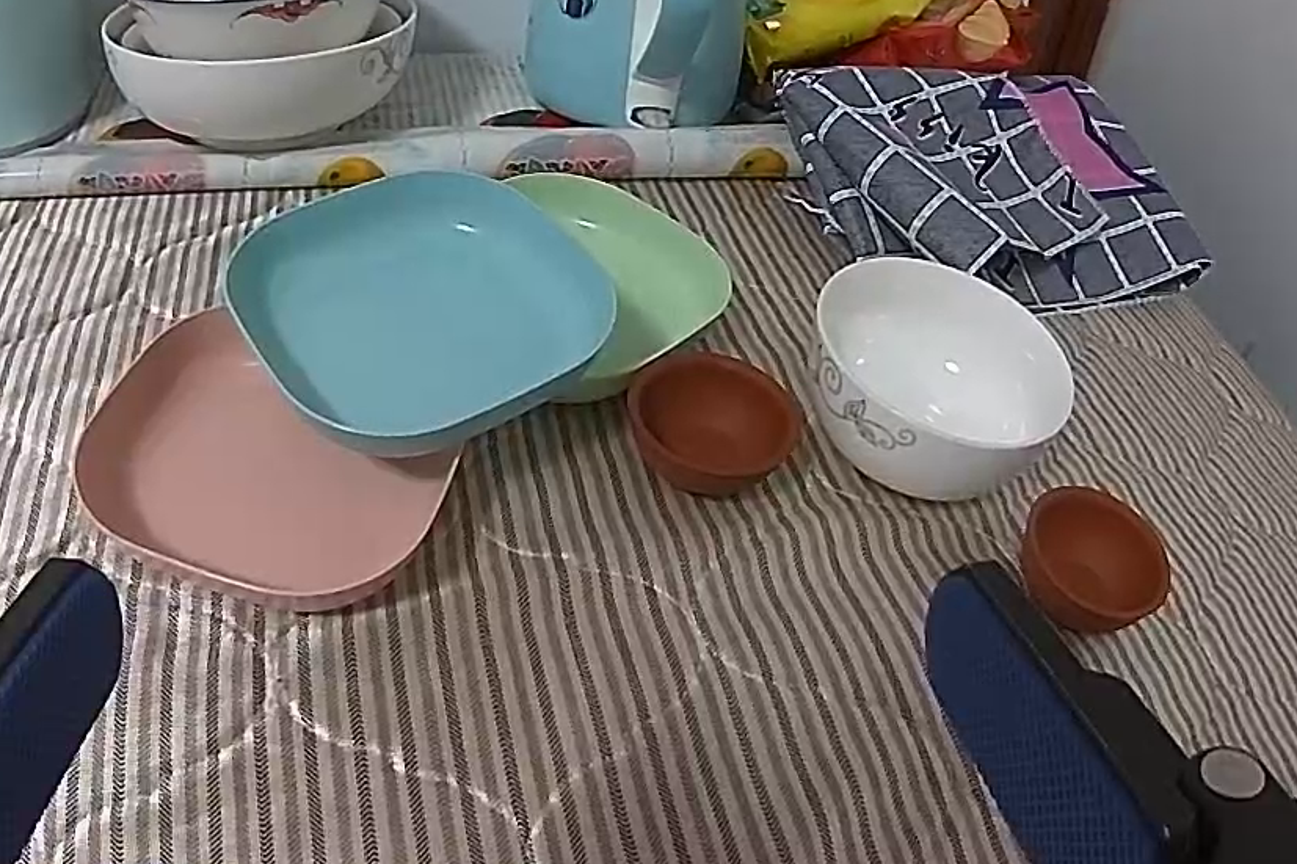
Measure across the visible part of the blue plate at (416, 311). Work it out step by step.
Real span ~ 13.4 cm
Opposite edges: (275, 376), (561, 233)
Apparent span = sqrt((561 - 275)**2 + (376 - 233)**2) = 320 px
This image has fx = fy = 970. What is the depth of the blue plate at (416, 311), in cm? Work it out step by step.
Distance from the camera = focal length * real span / apparent span = 970 * 13.4 / 320 = 40.6 cm
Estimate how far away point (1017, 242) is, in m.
0.473
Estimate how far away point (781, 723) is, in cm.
30.2
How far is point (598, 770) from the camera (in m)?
0.286
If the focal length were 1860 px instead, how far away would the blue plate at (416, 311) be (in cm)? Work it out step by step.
Distance from the camera = focal length * real span / apparent span = 1860 * 13.4 / 320 = 77.9 cm
